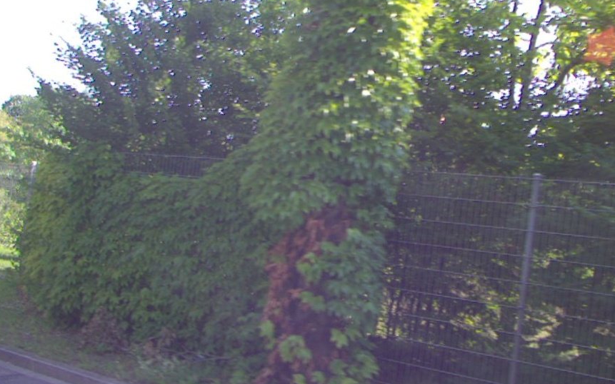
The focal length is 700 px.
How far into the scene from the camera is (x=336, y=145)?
5.52 metres

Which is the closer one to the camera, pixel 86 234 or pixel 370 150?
pixel 370 150

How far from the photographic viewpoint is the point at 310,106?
5.59 m

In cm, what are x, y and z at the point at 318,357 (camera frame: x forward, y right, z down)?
(564, 9, 129)

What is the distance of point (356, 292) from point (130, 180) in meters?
3.56

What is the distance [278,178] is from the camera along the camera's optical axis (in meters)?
5.57

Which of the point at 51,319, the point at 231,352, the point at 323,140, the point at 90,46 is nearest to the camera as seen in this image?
the point at 323,140

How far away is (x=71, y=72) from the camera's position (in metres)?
8.32

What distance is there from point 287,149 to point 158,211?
2.50 metres

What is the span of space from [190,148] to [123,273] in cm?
218

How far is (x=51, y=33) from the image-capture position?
8087 mm

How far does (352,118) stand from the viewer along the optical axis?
553 cm

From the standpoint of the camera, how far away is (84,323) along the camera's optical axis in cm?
807

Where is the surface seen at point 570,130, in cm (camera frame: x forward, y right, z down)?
(607, 224, -50)

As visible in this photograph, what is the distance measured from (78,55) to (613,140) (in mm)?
6084

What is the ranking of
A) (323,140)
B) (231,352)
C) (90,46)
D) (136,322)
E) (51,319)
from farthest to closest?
(90,46), (51,319), (136,322), (231,352), (323,140)

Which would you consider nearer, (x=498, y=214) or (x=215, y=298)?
(x=215, y=298)

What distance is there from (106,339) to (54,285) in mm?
1415

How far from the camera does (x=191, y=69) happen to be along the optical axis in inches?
323

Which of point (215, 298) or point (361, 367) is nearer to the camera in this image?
point (361, 367)

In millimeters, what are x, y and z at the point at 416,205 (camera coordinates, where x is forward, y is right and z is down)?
(7201, 1107, 139)

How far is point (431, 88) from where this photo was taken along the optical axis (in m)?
7.51

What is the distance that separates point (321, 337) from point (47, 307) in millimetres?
4301
